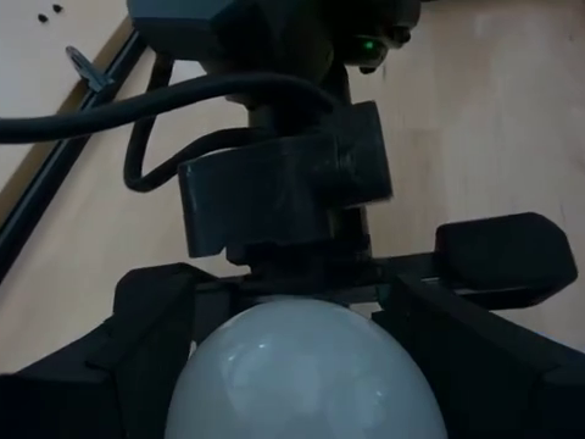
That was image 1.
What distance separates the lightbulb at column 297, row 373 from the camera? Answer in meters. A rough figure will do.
It's about 0.07 metres away.
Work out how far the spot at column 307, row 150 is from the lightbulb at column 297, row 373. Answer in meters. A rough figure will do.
I get 0.07 metres.
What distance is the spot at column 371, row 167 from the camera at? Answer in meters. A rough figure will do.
The depth is 0.12 metres.
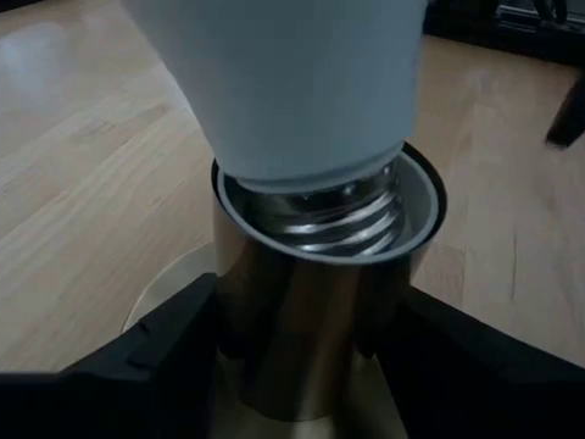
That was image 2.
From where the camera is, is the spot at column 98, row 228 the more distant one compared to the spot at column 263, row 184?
Yes
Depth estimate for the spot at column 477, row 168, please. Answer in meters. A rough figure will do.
The spot at column 477, row 168 sits about 0.24 metres away.
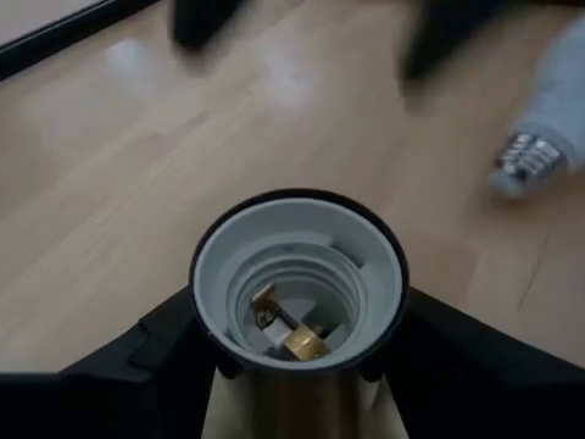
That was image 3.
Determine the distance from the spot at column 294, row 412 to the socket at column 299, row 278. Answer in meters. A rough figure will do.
The distance is about 0.06 metres.
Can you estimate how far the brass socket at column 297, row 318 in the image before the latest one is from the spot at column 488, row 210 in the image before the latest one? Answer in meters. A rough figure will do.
~0.17 metres
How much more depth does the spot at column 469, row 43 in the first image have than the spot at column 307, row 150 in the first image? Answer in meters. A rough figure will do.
Close to 0.21 metres.
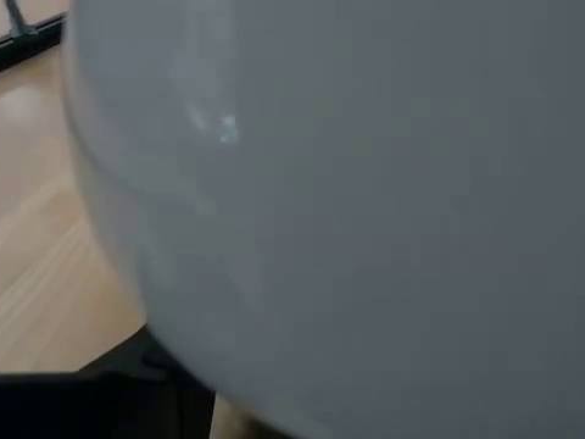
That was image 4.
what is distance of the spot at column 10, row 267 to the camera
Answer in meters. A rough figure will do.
Depth: 0.19 metres.
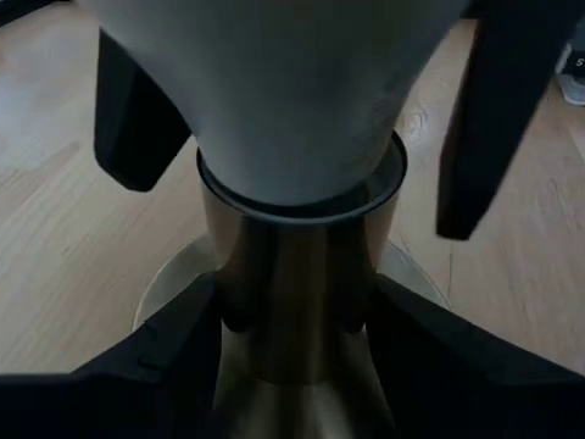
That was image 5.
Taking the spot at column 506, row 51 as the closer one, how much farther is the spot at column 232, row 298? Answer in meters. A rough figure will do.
The spot at column 232, row 298 is 0.03 metres farther back.
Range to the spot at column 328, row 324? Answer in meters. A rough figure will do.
About 0.09 metres from the camera.
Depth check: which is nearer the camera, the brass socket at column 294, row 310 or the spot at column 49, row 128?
The brass socket at column 294, row 310, I think.
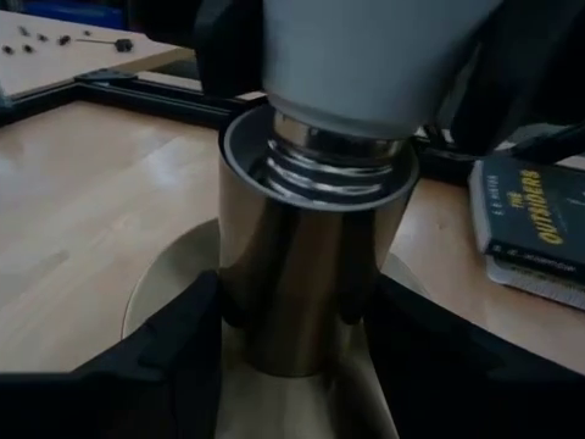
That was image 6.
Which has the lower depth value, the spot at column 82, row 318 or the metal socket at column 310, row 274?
The metal socket at column 310, row 274 is nearer.
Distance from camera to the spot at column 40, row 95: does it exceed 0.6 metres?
No
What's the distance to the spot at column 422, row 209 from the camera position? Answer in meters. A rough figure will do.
0.38 metres or so.
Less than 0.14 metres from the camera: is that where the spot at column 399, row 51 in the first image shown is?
No
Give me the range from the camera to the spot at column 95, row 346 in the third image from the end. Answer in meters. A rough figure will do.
0.16 metres.
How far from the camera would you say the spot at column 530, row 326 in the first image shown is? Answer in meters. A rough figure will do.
That's 0.21 metres.
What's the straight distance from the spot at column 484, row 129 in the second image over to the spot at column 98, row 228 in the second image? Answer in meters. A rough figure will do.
approx 0.25 metres
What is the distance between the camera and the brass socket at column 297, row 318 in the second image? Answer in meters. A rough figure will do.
It's about 0.07 metres away.
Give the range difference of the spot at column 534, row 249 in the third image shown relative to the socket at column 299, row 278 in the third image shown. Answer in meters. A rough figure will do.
The spot at column 534, row 249 in the third image shown is 0.08 metres farther back.
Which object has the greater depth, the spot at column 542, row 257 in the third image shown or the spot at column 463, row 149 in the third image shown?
That would be the spot at column 463, row 149 in the third image shown.
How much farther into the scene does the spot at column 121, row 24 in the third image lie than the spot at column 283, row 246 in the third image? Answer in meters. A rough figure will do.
Something like 0.31 metres.
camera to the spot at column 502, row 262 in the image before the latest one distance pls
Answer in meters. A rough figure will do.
Close to 0.16 metres.
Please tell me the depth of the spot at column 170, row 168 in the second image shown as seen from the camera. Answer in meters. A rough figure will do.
The spot at column 170, row 168 in the second image shown sits about 0.20 metres away.
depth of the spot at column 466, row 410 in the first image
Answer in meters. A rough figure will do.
0.08 metres from the camera.
